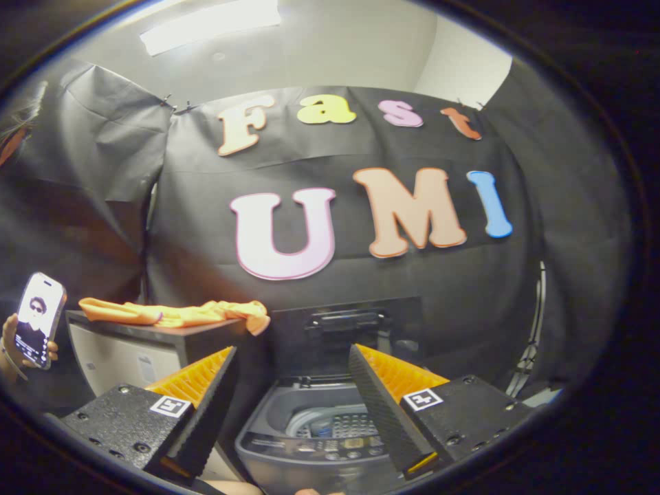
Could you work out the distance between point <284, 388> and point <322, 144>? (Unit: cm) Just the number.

78.6

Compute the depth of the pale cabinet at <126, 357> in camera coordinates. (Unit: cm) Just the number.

15.5

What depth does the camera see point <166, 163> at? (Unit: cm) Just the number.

60.7

